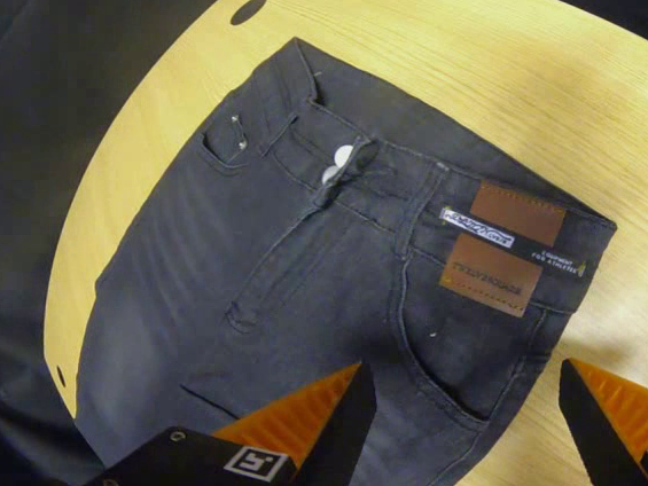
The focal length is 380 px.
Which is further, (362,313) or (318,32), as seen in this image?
(318,32)

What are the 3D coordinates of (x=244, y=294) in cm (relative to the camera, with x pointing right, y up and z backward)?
(-5.7, -4.0, -25.2)

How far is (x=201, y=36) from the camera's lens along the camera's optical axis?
1.432 feet

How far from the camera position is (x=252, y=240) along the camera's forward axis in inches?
10.14

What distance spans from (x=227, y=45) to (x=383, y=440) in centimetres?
46.2

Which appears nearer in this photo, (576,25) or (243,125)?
(576,25)

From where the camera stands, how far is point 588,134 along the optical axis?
15.5 centimetres

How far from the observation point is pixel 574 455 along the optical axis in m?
0.129

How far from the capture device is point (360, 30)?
0.264 m

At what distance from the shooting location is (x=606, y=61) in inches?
5.97

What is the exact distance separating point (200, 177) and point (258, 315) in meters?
0.158

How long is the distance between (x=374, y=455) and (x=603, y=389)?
0.453 ft

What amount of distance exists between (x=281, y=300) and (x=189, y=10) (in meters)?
0.532

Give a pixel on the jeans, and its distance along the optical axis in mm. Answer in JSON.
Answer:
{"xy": [315, 275], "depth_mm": 219}

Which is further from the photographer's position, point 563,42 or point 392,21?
point 392,21

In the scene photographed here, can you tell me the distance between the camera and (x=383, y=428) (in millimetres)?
179

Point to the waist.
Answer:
(453, 196)

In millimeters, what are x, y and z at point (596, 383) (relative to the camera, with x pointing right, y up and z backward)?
(92, -63, -97)

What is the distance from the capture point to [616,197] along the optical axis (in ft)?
0.470
